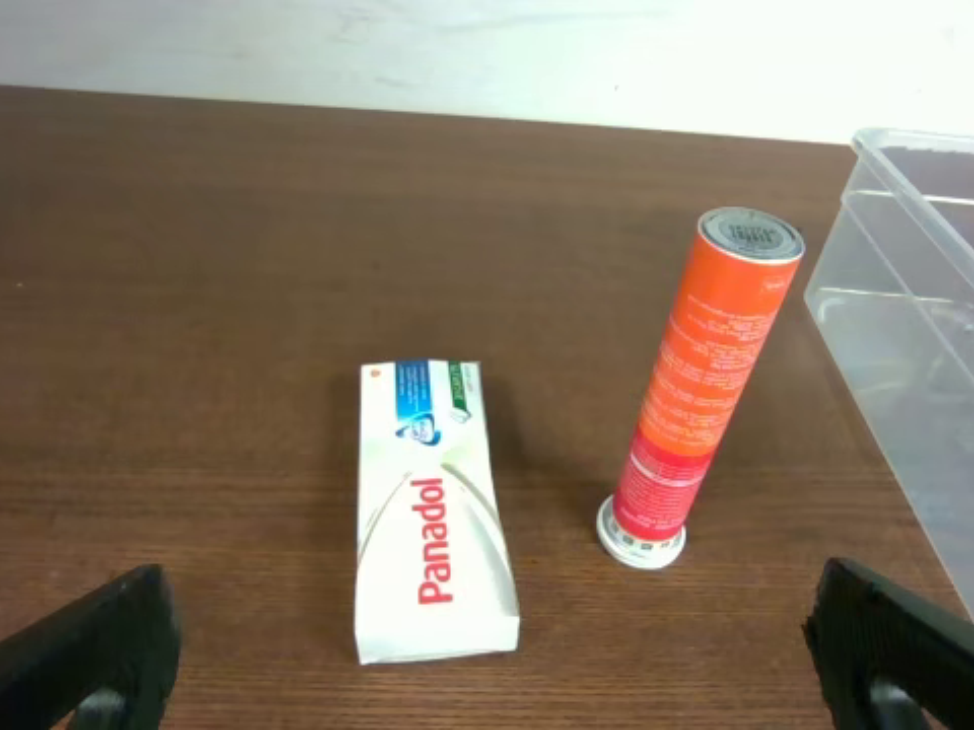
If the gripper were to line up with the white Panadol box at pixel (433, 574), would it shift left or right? Left!
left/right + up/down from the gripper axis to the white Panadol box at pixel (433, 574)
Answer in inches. Shift 0.8 in left and 3.2 in down.
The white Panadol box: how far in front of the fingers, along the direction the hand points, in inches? 3.5 in more.
